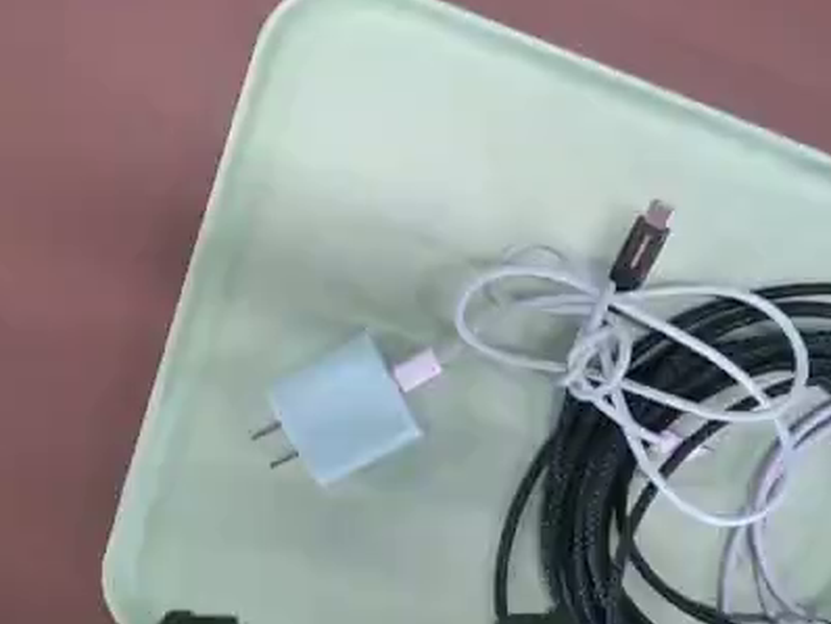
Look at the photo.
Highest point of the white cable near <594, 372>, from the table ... 2.2 centimeters.
